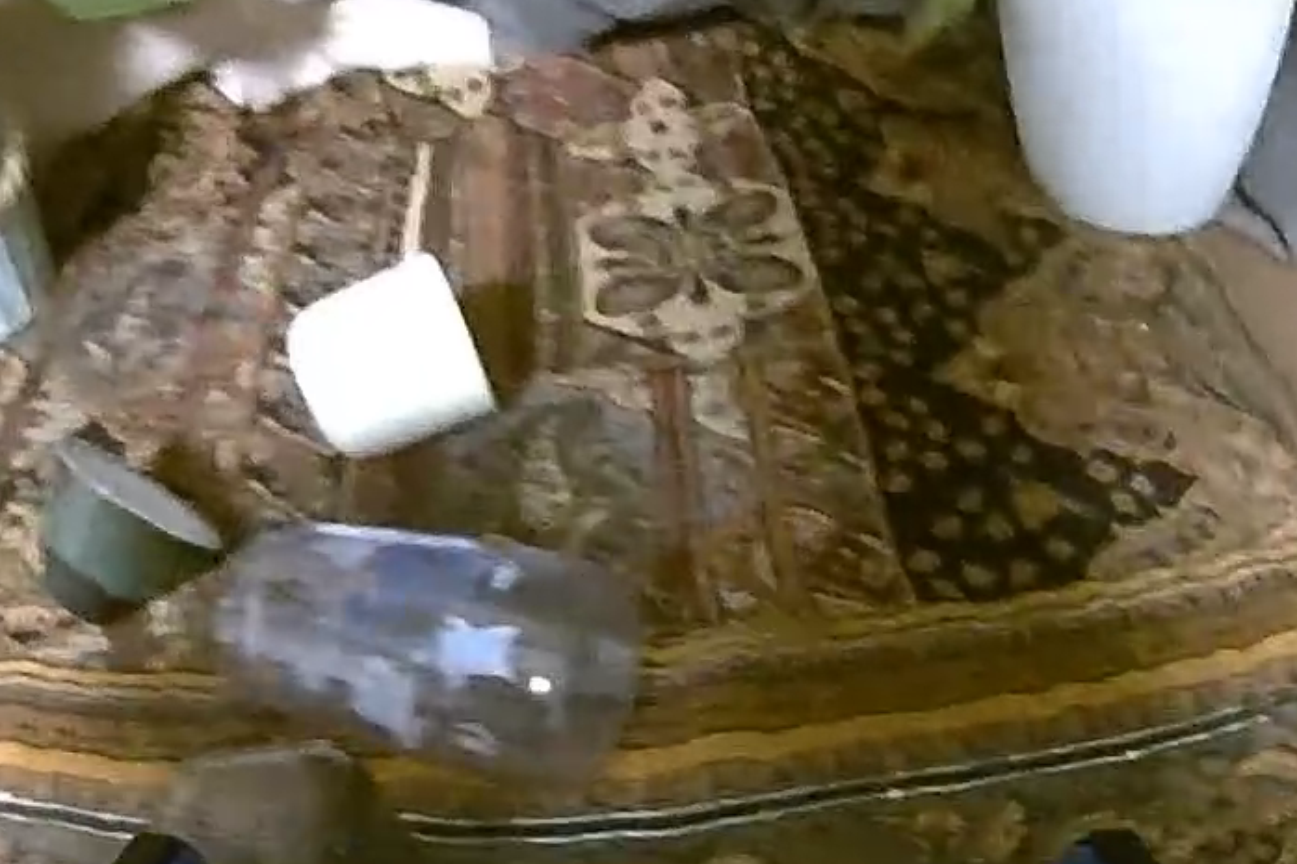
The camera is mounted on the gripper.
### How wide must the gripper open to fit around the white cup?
Roughly 0.067 m

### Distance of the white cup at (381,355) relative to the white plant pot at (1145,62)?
Roughly 0.325 m

